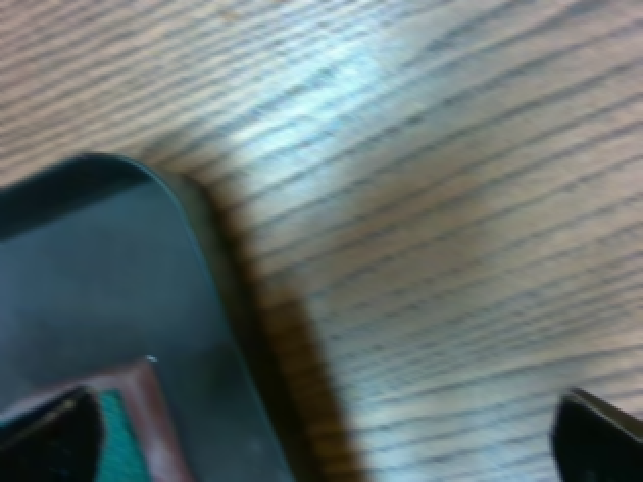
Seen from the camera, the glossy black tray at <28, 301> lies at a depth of 18.3 cm.
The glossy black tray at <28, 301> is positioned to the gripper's left.
